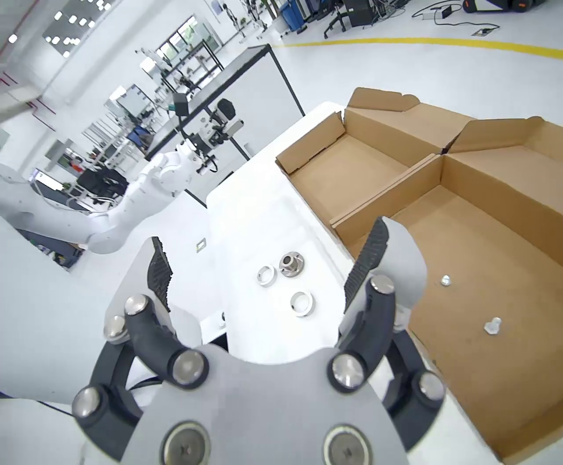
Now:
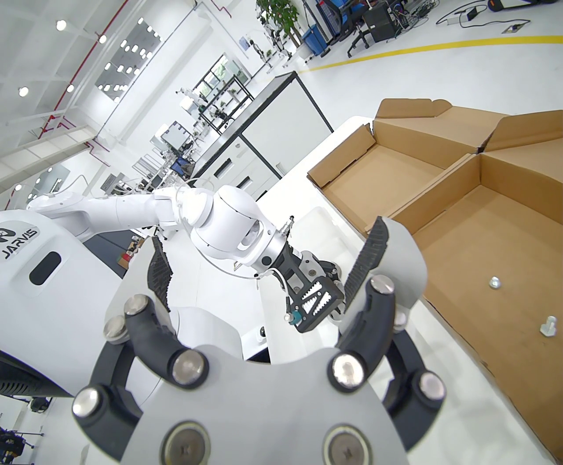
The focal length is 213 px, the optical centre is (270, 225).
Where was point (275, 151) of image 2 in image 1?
[244, 130]
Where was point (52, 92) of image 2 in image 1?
out of view
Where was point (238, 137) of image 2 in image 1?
[204, 110]
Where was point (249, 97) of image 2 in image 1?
[218, 66]
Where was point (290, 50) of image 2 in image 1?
[265, 22]
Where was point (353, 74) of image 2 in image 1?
[329, 56]
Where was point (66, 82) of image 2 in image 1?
[8, 31]
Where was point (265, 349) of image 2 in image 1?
[224, 334]
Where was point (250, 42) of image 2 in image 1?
[224, 6]
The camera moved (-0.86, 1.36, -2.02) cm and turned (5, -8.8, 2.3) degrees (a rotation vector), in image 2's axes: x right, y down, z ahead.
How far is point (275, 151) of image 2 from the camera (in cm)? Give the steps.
Match in image 1: (244, 130)
Lens distortion: small
Without the rotation = (244, 130) rotated by (-5, 8.8, -2.3) degrees = (274, 153)
Disparity in y = 153 - 151 = 2 px, too small to triangulate
Depth ≈ 107.4 cm
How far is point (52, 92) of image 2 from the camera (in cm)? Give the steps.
Match in image 1: out of view, so can't triangulate
Depth ≈ 432.6 cm
